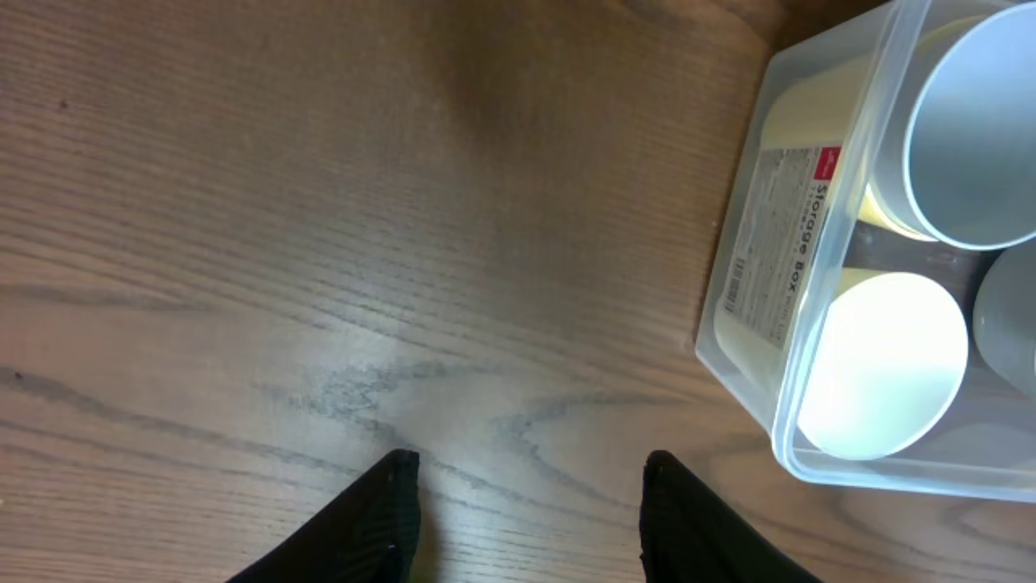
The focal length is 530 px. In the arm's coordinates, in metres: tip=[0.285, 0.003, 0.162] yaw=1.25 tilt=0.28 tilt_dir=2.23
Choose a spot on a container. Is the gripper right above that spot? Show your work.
Container: pixel (815, 234)
Spot straight below the gripper: (464, 285)
Error right in the image ~ 0.120 m
Error up in the image ~ 0.037 m
Image right, in the arm's axes = (cos(yaw), sin(yaw)) = (cos(1.25), sin(1.25)) = (0.315, 0.949)
Image up, in the arm's axes = (-sin(yaw), cos(yaw)) = (-0.949, 0.315)
Move = error right * image right + error up * image up = 0.120 * (0.315, 0.949) + 0.037 * (-0.949, 0.315) = (0.003, 0.126) m
New position = tip + move = (0.285, 0.003) + (0.003, 0.126) = (0.288, 0.129) m
Length of the move = sqrt(0.003**2 + 0.126**2) = 0.126 m
Lined up (within 0.02 m)? 0.126 >= 0.02, so no
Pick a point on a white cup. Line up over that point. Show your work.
White cup: pixel (891, 363)
Spot straight below the gripper: (464, 285)
Error right in the image ~ 0.162 m
Error up in the image ~ -0.015 m
Image right, in the arm's axes = (cos(yaw), sin(yaw)) = (cos(1.25), sin(1.25)) = (0.315, 0.949)
Image up, in the arm's axes = (-sin(yaw), cos(yaw)) = (-0.949, 0.315)
Move = error right * image right + error up * image up = 0.162 * (0.315, 0.949) + (-0.015) * (-0.949, 0.315) = (0.065, 0.149) m
New position = tip + move = (0.285, 0.003) + (0.065, 0.149) = (0.350, 0.152) m
Length of the move = sqrt(0.065**2 + 0.149**2) = 0.163 m
Already lined up (within 0.02 m)? 0.163 >= 0.02, so no
